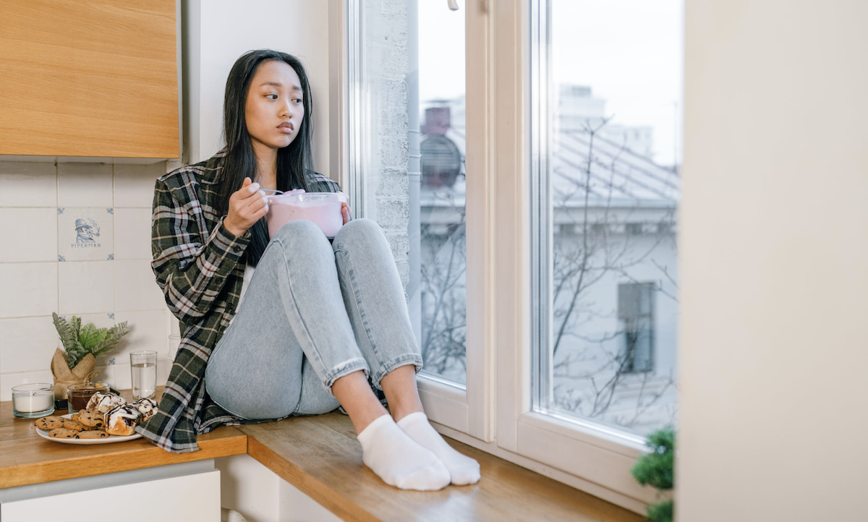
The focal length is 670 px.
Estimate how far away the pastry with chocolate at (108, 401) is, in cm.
152.6
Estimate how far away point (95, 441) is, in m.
1.412
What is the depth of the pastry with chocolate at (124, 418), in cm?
145.4
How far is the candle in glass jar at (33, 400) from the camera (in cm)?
166.8
